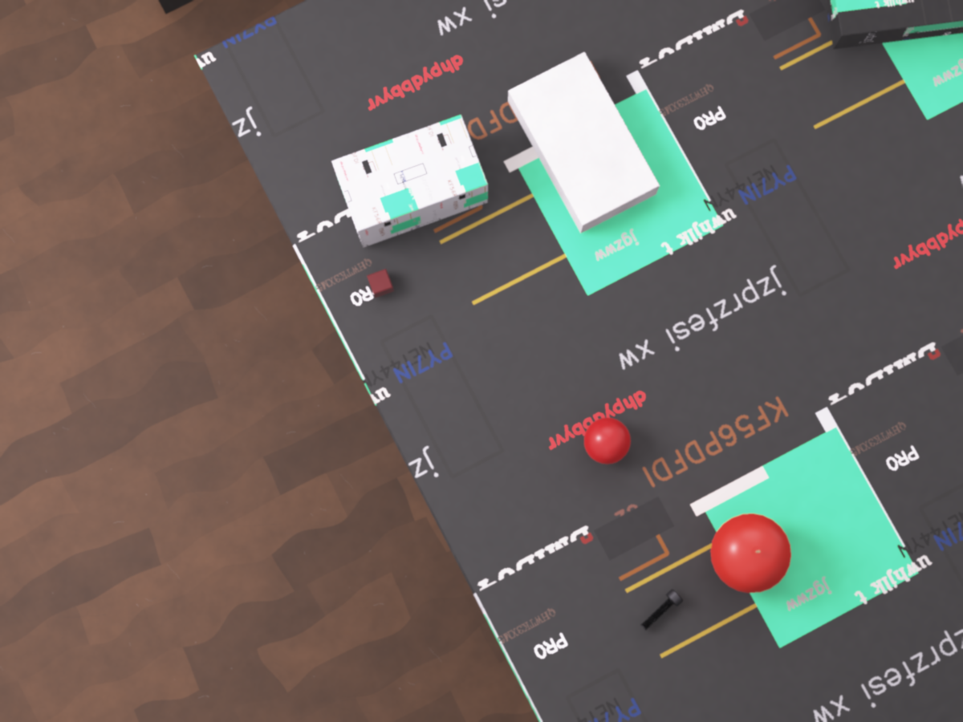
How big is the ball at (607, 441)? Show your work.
Real span ≈ 4.2 cm
Edges: (591, 424), (623, 457)
Span in pixels = √((623 − 591)² + (457 − 424)²) = 46 px
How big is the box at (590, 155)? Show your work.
Real span ≈ 15.3 cm
Edges: (544, 72), (621, 211)
Span in pixels = √((621 − 544)² + (211 − 72)²) = 159 px
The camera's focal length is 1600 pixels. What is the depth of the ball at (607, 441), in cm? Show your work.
Distance from the camera = focal length × real span / span in pixels = 1600 × 4.2 / 46 = 146.1 cm
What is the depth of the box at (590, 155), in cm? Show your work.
Distance from the camera = focal length × real span / span in pixels = 1600 × 15.3 / 159 = 154.0 cm
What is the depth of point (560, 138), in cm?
150.7
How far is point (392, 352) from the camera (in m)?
1.510
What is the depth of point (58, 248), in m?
2.169
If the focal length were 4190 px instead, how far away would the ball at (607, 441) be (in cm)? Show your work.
Distance from the camera = focal length × real span / span in pixels = 4190 × 4.2 / 46 = 382.6 cm
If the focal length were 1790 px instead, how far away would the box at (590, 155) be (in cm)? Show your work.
Distance from the camera = focal length × real span / span in pixels = 1790 × 15.3 / 159 = 172.2 cm
